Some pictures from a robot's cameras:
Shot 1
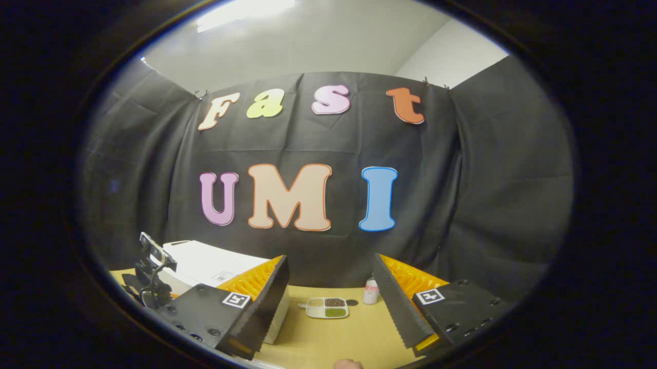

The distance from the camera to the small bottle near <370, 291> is 19.6 in.
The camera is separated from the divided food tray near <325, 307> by 18.6 in.
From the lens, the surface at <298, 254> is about 25.9 in away.
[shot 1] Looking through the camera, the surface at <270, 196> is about 26.9 in away.
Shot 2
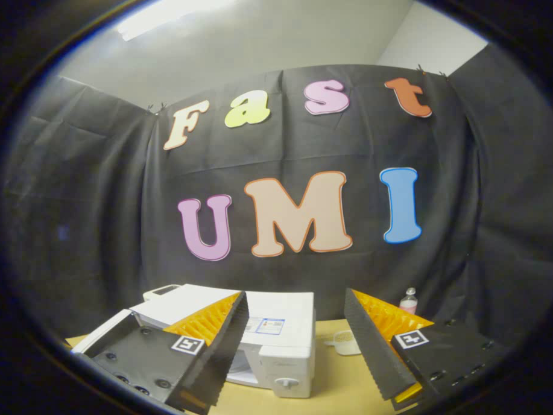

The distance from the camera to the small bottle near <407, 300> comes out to 17.6 in.
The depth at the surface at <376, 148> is 24.4 in.
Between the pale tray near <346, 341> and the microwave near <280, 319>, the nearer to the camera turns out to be the microwave.
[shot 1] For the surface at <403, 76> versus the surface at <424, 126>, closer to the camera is the surface at <424, 126>.
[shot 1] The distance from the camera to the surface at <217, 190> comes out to 28.1 in.
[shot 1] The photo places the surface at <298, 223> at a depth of 26.2 in.
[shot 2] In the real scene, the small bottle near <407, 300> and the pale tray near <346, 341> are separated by 9.9 in, point to point.
